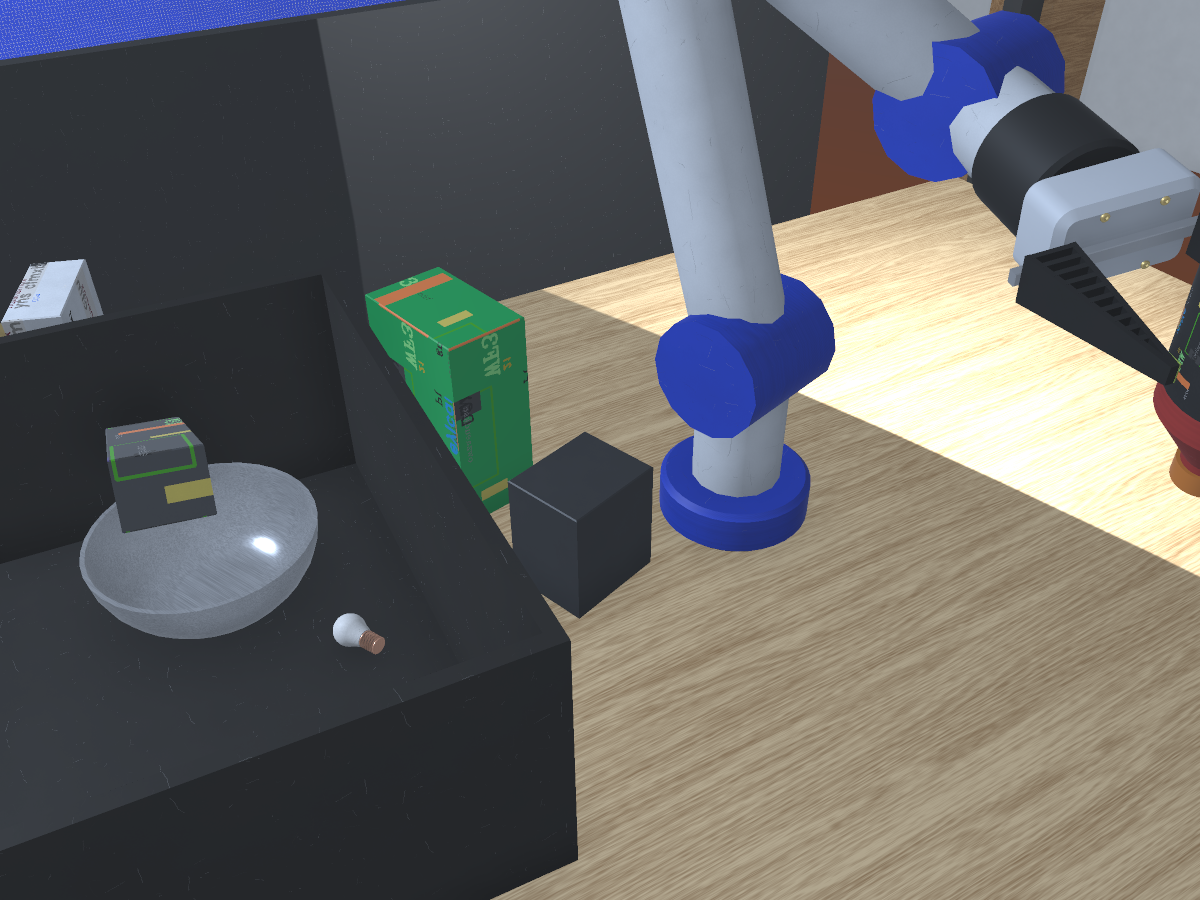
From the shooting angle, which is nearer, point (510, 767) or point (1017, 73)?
point (510, 767)

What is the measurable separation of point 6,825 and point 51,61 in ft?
2.354

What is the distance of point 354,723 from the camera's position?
0.435 metres

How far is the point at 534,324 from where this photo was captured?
1024 millimetres

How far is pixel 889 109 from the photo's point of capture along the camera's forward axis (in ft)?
2.192

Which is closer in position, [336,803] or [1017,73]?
[336,803]

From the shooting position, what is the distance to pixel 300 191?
117.2cm

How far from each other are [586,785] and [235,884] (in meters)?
0.212

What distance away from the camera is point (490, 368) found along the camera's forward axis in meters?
0.730

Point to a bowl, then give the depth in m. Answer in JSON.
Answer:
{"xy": [207, 557], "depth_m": 0.751}

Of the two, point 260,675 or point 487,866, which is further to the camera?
point 260,675

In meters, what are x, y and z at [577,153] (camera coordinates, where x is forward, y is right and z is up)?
(1.327, -0.028, 0.369)

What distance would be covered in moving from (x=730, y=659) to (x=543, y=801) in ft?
0.644

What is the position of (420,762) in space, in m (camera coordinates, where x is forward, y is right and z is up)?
(0.467, -0.079, -0.137)

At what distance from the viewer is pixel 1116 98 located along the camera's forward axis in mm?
3598

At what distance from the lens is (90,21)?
10.249ft

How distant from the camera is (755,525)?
745 millimetres

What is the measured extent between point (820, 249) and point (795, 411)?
313mm
